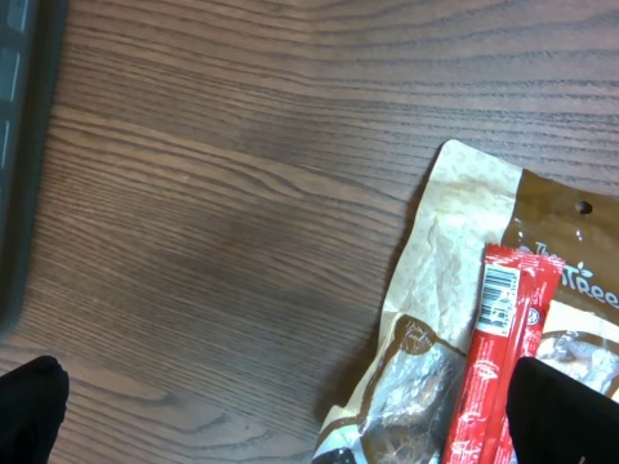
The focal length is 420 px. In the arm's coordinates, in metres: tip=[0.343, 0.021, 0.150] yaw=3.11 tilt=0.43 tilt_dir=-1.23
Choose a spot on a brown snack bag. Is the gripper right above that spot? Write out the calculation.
Brown snack bag: at (618, 316)
Going straight down, the gripper lands at: (322, 275)
Offset right in the picture ≈ 0.148 m
Offset up in the picture ≈ -0.012 m
Picture right, in the arm's axes = (cos(yaw), sin(yaw)) = (cos(3.11), sin(3.11)) = (-1.000, 0.032)
Picture up, in the arm's axes = (-sin(yaw), cos(yaw)) = (-0.032, -1.000)
Move = offset right × picture right + offset up × picture up = 0.148 × (-1.000, 0.032) + (-0.012) × (-0.032, -1.000) = (-0.148, 0.017) m
Target = tip + move = (0.343, 0.021) + (-0.148, 0.017) = (0.195, 0.038) m
Distance to move = √((-0.148)² + 0.017²) = 0.149 m
Lined up (within 0.02 m)? 0.149 ≥ 0.02, so no
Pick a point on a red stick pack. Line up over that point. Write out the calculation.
Red stick pack: at (520, 276)
Going straight down, the gripper lands at: (322, 275)
Offset right in the picture ≈ 0.098 m
Offset up in the picture ≈ 0.008 m
Picture right, in the arm's axes = (cos(yaw), sin(yaw)) = (cos(3.11), sin(3.11)) = (-1.000, 0.032)
Picture up, in the arm's axes = (-sin(yaw), cos(yaw)) = (-0.032, -1.000)
Move = offset right × picture right + offset up × picture up = 0.098 × (-1.000, 0.032) + 0.008 × (-0.032, -1.000) = (-0.098, -0.005) m
Target = tip + move = (0.343, 0.021) + (-0.098, -0.005) = (0.245, 0.016) m
Distance to move = √((-0.098)² + (-0.005)²) = 0.098 m
Lined up before moving (within 0.02 m)? 0.098 ≥ 0.02, so no
